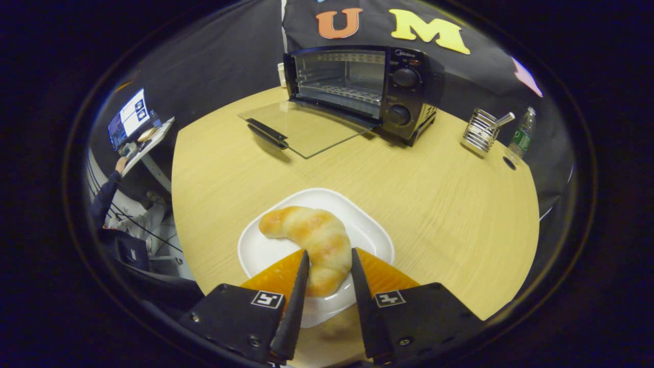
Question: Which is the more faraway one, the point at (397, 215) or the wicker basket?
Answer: Wicker basket not visible

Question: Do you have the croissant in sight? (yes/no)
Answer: Yes

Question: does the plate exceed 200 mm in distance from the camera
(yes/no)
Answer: No

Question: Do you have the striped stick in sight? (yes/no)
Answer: No

